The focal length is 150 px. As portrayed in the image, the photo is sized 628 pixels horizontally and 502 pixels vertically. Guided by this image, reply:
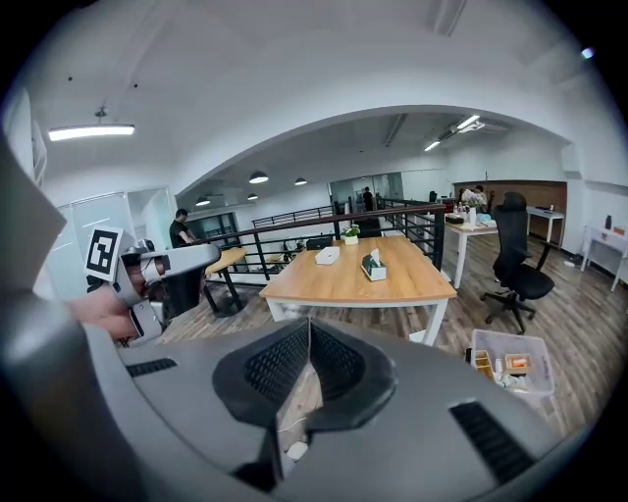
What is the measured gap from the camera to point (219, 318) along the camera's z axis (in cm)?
179.5

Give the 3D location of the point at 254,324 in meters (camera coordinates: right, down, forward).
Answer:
(-0.704, 0.947, 1.636)

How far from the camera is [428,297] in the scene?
0.538 metres

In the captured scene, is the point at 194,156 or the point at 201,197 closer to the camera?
the point at 194,156

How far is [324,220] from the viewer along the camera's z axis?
6.166ft

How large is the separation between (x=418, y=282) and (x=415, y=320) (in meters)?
0.945

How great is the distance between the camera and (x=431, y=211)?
4.689 ft

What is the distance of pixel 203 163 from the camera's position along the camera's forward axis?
2110mm

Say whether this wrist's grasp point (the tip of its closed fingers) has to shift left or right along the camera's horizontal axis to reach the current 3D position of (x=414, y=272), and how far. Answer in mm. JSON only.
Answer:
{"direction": "right", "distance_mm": 587}

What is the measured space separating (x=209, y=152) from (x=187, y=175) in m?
0.838

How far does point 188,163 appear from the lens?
223.5 centimetres

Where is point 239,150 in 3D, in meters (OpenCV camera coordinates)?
(-1.057, -1.418, 1.828)

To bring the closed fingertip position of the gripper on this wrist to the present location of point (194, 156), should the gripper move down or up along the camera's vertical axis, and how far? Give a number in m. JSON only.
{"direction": "up", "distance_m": 1.792}

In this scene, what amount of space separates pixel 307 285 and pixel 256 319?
4.322 ft

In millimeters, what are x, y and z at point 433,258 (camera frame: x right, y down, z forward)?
(1660, 156, 1702)

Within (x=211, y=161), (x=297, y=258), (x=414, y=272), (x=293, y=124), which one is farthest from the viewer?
(x=211, y=161)

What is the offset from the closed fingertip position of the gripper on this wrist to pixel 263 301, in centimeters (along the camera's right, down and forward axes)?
(-71.4, 75.8, 196.6)

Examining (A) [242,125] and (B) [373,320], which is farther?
(A) [242,125]

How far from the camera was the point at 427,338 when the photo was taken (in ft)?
1.998

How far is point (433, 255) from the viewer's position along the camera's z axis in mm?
1663

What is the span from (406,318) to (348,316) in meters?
0.614

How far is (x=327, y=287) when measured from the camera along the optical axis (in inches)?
30.66

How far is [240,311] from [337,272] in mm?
1705

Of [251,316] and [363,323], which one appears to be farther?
[251,316]

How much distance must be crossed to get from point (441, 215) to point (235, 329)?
9.188ft

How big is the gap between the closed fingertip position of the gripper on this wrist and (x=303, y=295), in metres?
0.676

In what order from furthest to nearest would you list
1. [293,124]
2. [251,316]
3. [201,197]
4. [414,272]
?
[201,197] → [251,316] → [293,124] → [414,272]
